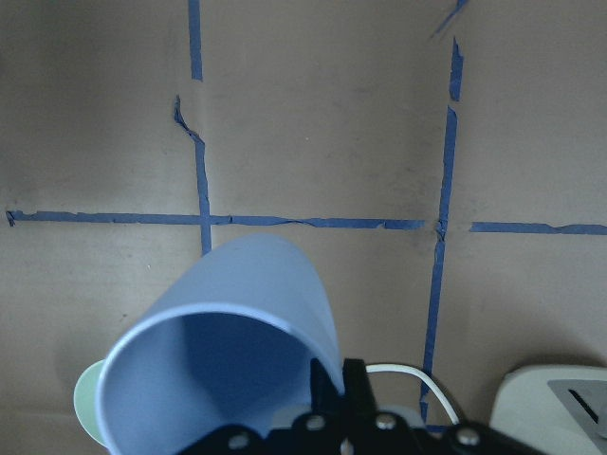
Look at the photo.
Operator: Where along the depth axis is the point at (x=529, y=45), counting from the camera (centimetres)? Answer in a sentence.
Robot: The point at (x=529, y=45) lies at roughly 38.4 centimetres from the camera.
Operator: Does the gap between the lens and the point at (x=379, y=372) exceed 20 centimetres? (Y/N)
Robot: Y
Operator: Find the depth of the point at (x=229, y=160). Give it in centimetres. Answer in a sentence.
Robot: In camera coordinates, the point at (x=229, y=160) has a depth of 42.3 centimetres.
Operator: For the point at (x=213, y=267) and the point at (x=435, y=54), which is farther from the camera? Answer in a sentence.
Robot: Comparing how far the point at (x=213, y=267) and the point at (x=435, y=54) are from the camera, the farther is the point at (x=435, y=54).
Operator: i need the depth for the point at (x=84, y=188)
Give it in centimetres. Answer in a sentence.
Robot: The distance from the camera to the point at (x=84, y=188) is 43.7 centimetres.
